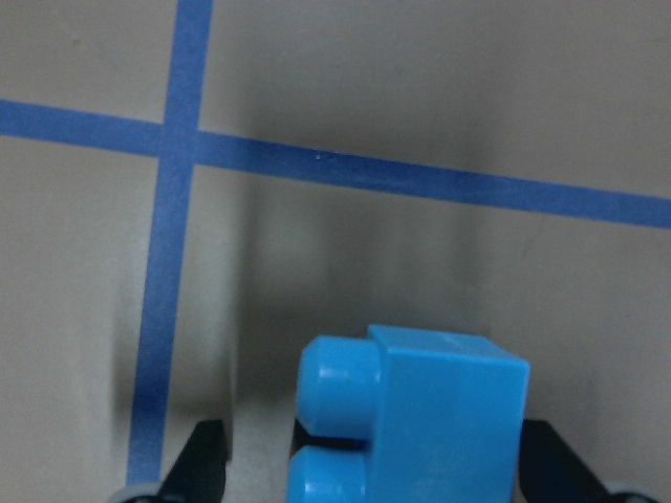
Give me the depth of the surface at (266, 169). I need it in cm. Tell me briefly.
=> Somewhere near 14.7 centimetres.
How far back from the surface at (25, 192) is the surface at (631, 396) along the optical axis in cm? Tell me briefly.
=> Around 2.3 centimetres, I think.
The surface at (64, 362) is how far from the camera in cm? Tell me briefly.
=> Around 14.4 centimetres.
I want to know how far the surface at (271, 403) is from the camera. I need it in cm. Tell me briefly.
=> 15.1 centimetres.
Any idea how far the surface at (25, 192) is from the surface at (631, 396) in cm? Tell me briefly.
=> Around 20.2 centimetres.
How far off is the surface at (285, 224) from whoever took this picture in cm? Answer in a sentence.
=> It's about 14.9 centimetres away.
What is the depth value of the surface at (258, 275) in cm? Tell me briefly.
=> Around 14.9 centimetres.
how far between the surface at (266, 169) and the surface at (271, 403)
I need it in cm. Tell me briefly.
=> About 7.3 centimetres, straight-line.
